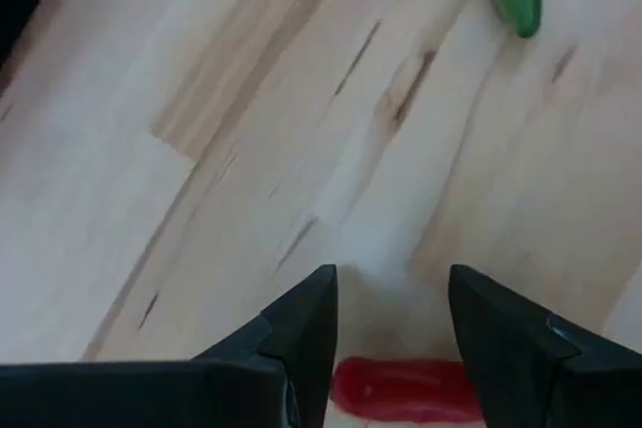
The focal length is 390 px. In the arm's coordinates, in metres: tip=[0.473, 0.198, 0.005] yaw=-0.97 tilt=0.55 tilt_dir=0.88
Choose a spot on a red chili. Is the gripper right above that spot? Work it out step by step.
Red chili: pixel (419, 391)
Going straight down, the gripper lands at: (394, 285)
Error right in the picture ≈ 0.007 m
Error up in the picture ≈ -0.028 m
Picture right, in the arm's axes = (cos(yaw), sin(yaw)) = (cos(-0.97), sin(-0.97)) = (0.565, -0.825)
Picture up, in the arm's axes = (-sin(yaw), cos(yaw)) = (0.825, 0.565)
Move = error right · picture right + error up · picture up = 0.007 · (0.565, -0.825) + (-0.028) · (0.825, 0.565) = (-0.019, -0.022) m
Target = tip + move = (0.473, 0.198) + (-0.019, -0.022) = (0.454, 0.176) m
Distance to move = √((-0.019)² + (-0.022)²) = 0.029 m
Lined up (within 0.02 m)? 0.029 ≥ 0.02, so no
